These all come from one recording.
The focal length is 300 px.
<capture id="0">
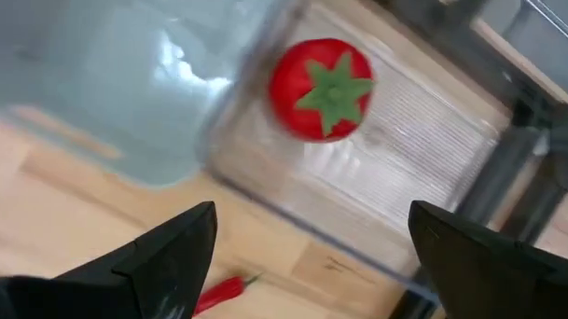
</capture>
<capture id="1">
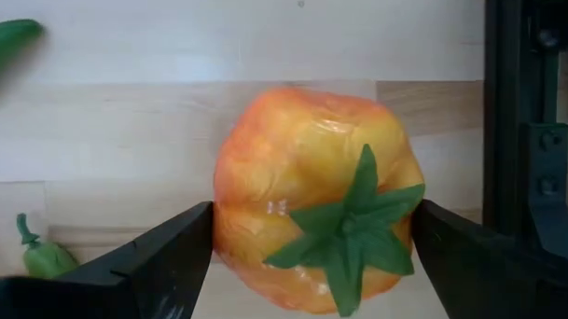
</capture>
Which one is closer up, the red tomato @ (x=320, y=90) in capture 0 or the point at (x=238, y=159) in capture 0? The red tomato @ (x=320, y=90) in capture 0.
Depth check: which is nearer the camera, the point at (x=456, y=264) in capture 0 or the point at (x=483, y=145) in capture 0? The point at (x=456, y=264) in capture 0.
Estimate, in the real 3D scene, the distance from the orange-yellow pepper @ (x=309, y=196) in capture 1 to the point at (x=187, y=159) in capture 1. 0.071 m.
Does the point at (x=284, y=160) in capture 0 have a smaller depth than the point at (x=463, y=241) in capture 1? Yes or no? No.
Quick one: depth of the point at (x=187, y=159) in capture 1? 0.139 m.
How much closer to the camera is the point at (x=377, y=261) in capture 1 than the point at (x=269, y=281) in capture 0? 0.157 m.
